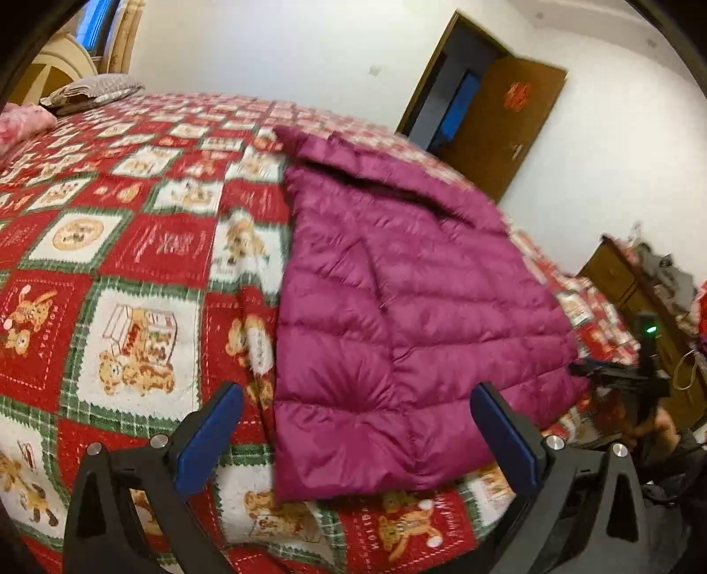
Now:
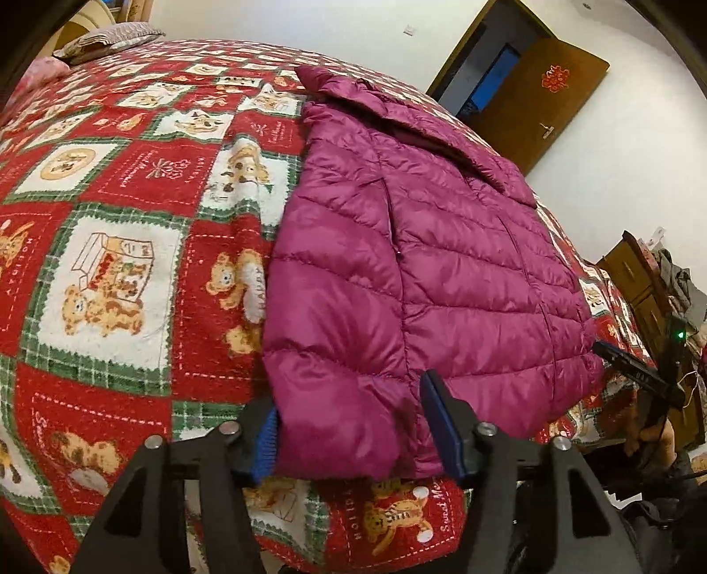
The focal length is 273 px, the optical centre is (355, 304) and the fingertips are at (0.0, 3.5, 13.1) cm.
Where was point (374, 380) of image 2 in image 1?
[370, 416]
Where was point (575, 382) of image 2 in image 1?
[561, 392]
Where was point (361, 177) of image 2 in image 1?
[343, 241]
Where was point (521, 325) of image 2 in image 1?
[498, 351]
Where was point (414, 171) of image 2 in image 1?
[389, 226]
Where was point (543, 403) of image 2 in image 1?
[529, 415]
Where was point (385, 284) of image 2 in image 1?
[373, 335]
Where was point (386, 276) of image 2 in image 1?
[373, 328]
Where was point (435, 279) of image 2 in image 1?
[415, 325]
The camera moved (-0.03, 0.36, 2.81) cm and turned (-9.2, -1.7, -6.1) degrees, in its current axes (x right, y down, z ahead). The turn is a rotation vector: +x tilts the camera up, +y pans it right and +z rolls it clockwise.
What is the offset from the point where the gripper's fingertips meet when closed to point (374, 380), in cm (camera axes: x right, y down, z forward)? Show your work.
In image 1: (370, 416)
Lens distortion: too large to triangulate
Depth ≈ 11.1 cm
Right of the camera = (x - centre x) · depth / focal length = (374 - 355) · 11.1 / 273 = 0.8 cm
Down from the camera = (y - centre y) · depth / focal length = (380 - 304) · 11.1 / 273 = 3.1 cm
Offset = (right, down, depth) - fingertips = (0.8, 3.1, 11.1) - (0.0, 3.5, 13.1) = (0.8, -0.4, -2.0) cm
Is that point where the fingertips would close? yes
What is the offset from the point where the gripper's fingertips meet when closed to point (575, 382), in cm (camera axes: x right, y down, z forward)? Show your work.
In image 1: (561, 392)
Lens distortion: too large to triangulate
Depth ≈ 18.2 cm
Right of the camera ≈ 20.3 cm
Down from the camera ≈ 7.2 cm
Offset = (right, down, depth) - fingertips = (20.3, 7.2, 18.2) - (0.0, 3.5, 13.1) = (20.3, 3.7, 5.1) cm
Is that point where the fingertips would close? no
